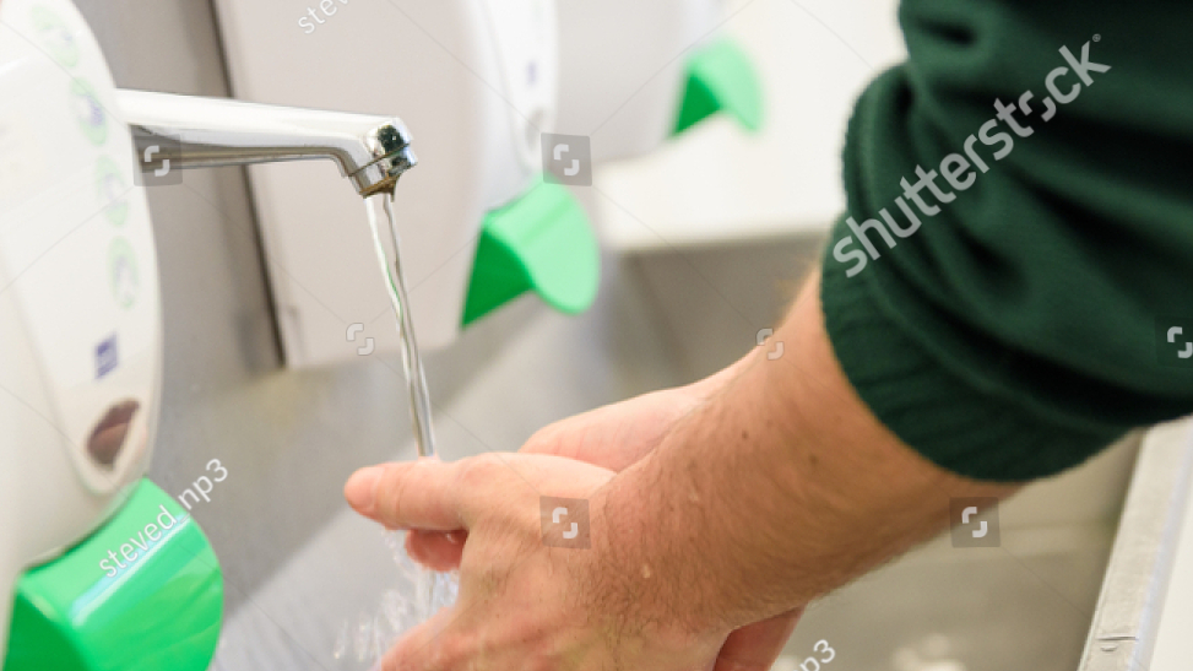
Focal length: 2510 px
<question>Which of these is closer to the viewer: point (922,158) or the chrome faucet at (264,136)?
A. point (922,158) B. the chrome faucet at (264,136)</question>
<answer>A. point (922,158)</answer>
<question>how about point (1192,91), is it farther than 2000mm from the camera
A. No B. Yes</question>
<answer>A. No</answer>
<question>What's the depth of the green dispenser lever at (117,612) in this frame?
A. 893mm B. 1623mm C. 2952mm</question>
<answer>A. 893mm</answer>
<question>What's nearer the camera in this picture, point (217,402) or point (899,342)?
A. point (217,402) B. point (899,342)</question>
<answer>B. point (899,342)</answer>
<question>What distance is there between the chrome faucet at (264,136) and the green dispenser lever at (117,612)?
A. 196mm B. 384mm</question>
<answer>A. 196mm</answer>
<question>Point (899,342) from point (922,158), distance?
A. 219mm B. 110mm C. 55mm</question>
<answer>C. 55mm</answer>
